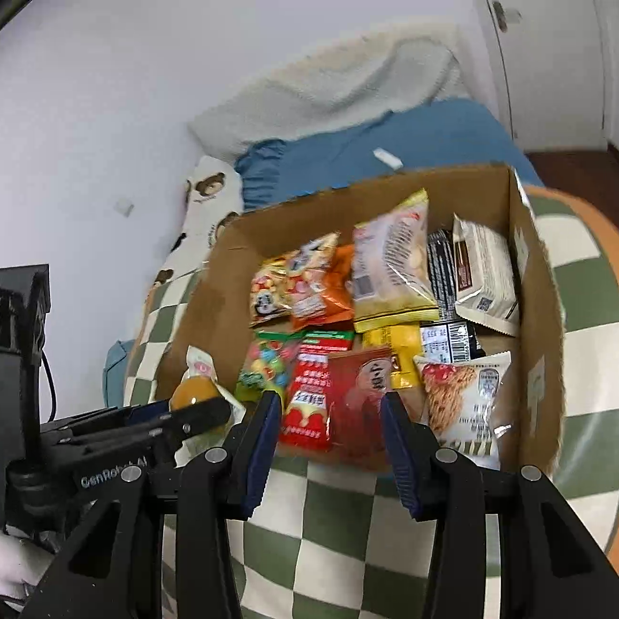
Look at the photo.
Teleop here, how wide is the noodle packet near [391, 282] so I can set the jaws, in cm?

6.8 cm

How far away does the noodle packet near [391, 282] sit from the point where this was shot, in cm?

23.7 cm

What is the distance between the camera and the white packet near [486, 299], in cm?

22.2 cm

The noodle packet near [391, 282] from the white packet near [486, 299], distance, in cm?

8.4 cm

